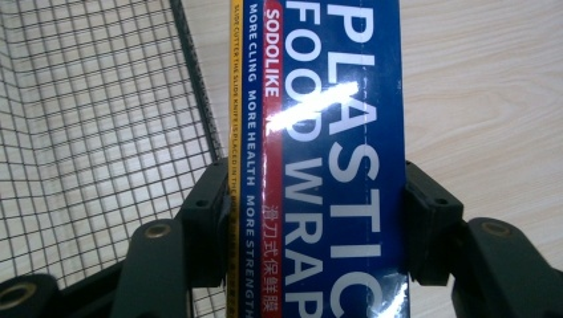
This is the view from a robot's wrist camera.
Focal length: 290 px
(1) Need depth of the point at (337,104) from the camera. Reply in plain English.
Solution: The point at (337,104) lies at roughly 7.0 centimeters from the camera.
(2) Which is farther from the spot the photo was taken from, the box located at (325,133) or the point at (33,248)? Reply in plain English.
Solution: Between the box located at (325,133) and the point at (33,248), the more distant from the lens is the point at (33,248).
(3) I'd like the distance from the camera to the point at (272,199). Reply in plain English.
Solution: Measured from the camera, the point at (272,199) is 6.6 centimeters away.
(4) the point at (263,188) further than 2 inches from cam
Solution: yes
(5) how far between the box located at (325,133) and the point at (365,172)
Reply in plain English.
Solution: Measured in 3D, the distance from the box located at (325,133) to the point at (365,172) is 1.4 centimeters.
